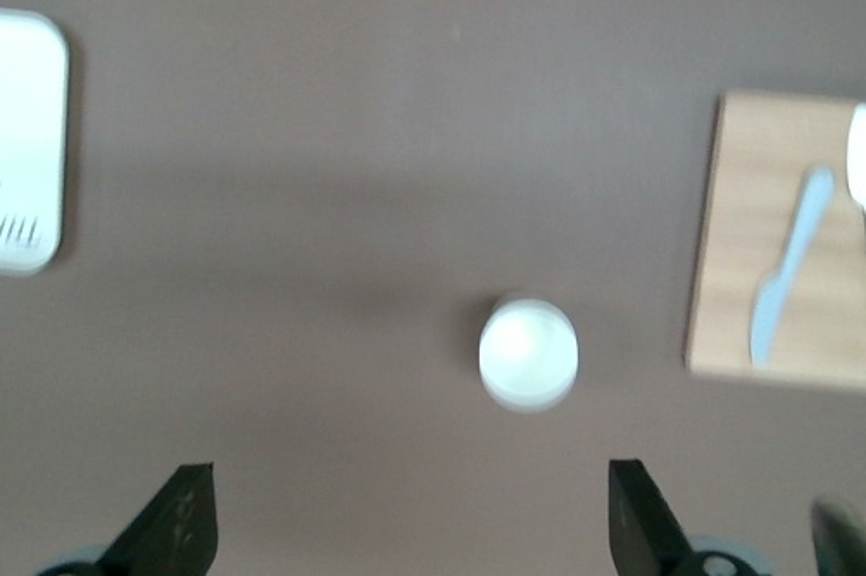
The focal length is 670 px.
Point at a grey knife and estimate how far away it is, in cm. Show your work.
Location: (818, 187)
Edges: (750, 355), (825, 166)
Span in the image = √((825 - 750)² + (355 - 166)²) = 203 px
Real span ≈ 17.3 cm
Depth = focal length · real span / span in the image = 670 · 17.3 / 203 = 57.1 cm
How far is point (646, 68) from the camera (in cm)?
56.5
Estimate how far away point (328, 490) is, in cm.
61.5
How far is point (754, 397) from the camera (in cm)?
59.3
